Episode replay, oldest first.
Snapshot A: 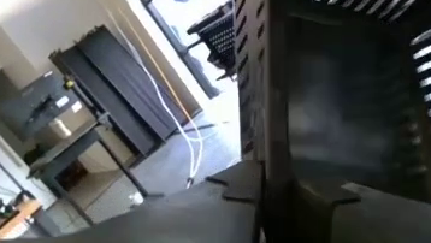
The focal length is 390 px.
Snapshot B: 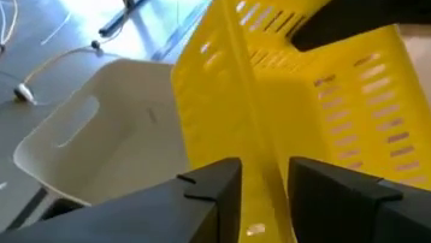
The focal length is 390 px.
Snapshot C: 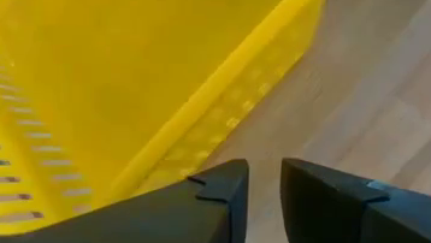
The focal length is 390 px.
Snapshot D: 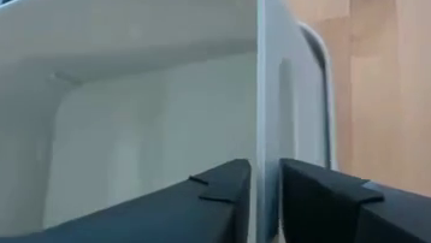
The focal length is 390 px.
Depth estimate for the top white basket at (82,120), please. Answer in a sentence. The distance from the camera to the top white basket at (82,120) is 0.9 ft.
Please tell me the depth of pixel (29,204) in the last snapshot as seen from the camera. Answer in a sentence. The camera depth at pixel (29,204) in the last snapshot is 0.9 ft.
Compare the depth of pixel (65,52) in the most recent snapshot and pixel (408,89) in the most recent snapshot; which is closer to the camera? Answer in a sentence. Looking at pixel (65,52) in the most recent snapshot and pixel (408,89) in the most recent snapshot, what sits nearer the lens is pixel (65,52) in the most recent snapshot.
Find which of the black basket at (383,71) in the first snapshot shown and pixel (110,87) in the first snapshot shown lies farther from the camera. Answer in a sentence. Ranking the black basket at (383,71) in the first snapshot shown and pixel (110,87) in the first snapshot shown by depth, the farther comes out as pixel (110,87) in the first snapshot shown.
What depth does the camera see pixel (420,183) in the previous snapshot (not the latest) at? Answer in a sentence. The z-distance from the camera to pixel (420,183) in the previous snapshot (not the latest) is 0.8 ft.
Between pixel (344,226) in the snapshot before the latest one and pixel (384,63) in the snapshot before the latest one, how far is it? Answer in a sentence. As the crow flies, pixel (384,63) in the snapshot before the latest one to pixel (344,226) in the snapshot before the latest one is 0.7 ft.
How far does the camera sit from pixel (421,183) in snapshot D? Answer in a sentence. Pixel (421,183) in snapshot D sits 1.2 ft from the camera.
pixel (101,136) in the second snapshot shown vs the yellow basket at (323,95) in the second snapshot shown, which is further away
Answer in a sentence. Comparing how far pixel (101,136) in the second snapshot shown and the yellow basket at (323,95) in the second snapshot shown are from the camera, the farther is pixel (101,136) in the second snapshot shown.
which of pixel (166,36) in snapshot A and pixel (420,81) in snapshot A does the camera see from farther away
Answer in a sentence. In terms of distance to the camera, between pixel (166,36) in snapshot A and pixel (420,81) in snapshot A the larger belongs to pixel (166,36) in snapshot A.
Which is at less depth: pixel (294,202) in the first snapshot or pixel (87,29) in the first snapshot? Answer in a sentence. Pixel (294,202) in the first snapshot and pixel (87,29) in the first snapshot differ in depth, and the closer of them is pixel (294,202) in the first snapshot.
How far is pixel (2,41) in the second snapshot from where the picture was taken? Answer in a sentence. The camera sees pixel (2,41) in the second snapshot at a depth of 9.7 ft.
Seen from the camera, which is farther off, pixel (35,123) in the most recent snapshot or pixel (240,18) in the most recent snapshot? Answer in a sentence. Checking pixel (35,123) in the most recent snapshot against pixel (240,18) in the most recent snapshot, the farther from the camera turns out to be pixel (35,123) in the most recent snapshot.
